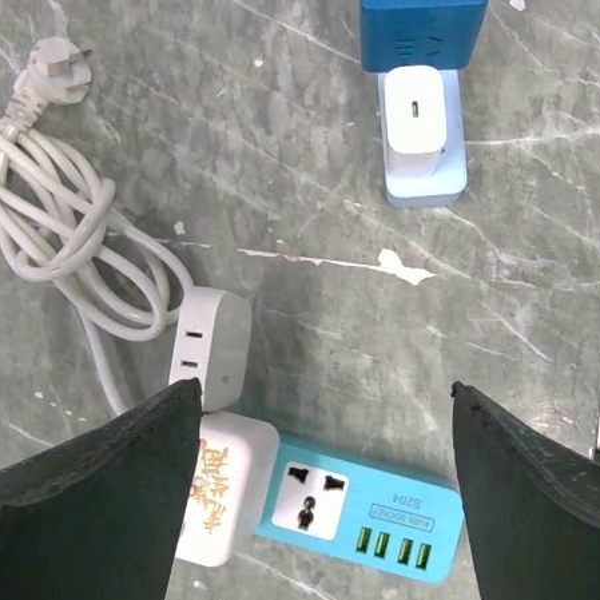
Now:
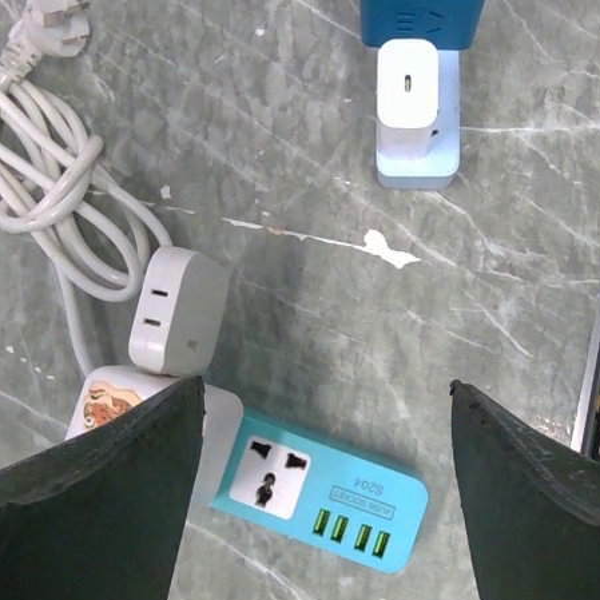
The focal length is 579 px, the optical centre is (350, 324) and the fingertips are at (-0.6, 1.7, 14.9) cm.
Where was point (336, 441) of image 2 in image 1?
[368, 459]
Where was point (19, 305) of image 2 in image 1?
[44, 350]
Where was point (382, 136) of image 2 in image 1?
[391, 159]
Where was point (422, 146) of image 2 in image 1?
[431, 165]
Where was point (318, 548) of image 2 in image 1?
[360, 564]
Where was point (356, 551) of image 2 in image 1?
[399, 565]
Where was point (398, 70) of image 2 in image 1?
[405, 97]
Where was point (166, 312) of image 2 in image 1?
[202, 352]
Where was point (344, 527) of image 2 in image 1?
[386, 542]
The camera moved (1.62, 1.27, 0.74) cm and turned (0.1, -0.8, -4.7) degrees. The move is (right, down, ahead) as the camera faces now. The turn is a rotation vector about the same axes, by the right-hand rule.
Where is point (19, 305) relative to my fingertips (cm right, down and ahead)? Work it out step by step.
Same point in image 1: (44, 350)
Lens distortion: small
Corrected for the turn = (44, 350) rotated by (-0.1, 0.8, 4.7) degrees = (53, 326)
Shift in x = 53 - 19 = 34 px
Pixels from centre = 53 - 350 = -297 px
Depth = (focal length · move right - pixels from centre · move ahead) / shift = (579 · 1.62 - (-297) · 0.74) / 34 = (937.98 - (-219.78)) / 34 = 1157.76 / 34 = 34.1 cm
Right of the camera ≈ -19.7 cm
Down from the camera ≈ -1.1 cm
From the fingertips = (right, down, depth) - fingertips = (-19.7, -1.1, 34.1) - (-0.6, 1.7, 14.9) = (-19.1, -2.8, 19.2) cm
Between the fingers? no
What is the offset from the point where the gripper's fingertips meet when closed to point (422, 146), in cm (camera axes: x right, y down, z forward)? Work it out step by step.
Same point in image 1: (431, 165)
Lens distortion: small
Corrected for the turn = (431, 165) rotated by (-0.1, 0.8, 4.7) degrees = (452, 173)
Shift in x = 452 - 422 = 30 px
Pixels from centre = 452 - 350 = 102 px
Depth = (focal length · move right - pixels from centre · move ahead) / shift = (579 · 1.62 - 102 · 0.74) / 30 = (937.98 - 75.48) / 30 = 862.5 / 30 = 28.8 cm
Right of the camera = (x - centre x) · depth / focal length = (422 - 350) · 28.8 / 579 = 3.6 cm
Down from the camera = (y - centre y) · depth / focal length = (146 - 324) · 28.8 / 579 = -8.9 cm
From the fingertips = (right, down, depth) - fingertips = (3.6, -8.9, 28.8) - (-0.6, 1.7, 14.9) = (4.2, -10.6, 13.9) cm
Between the fingers? no
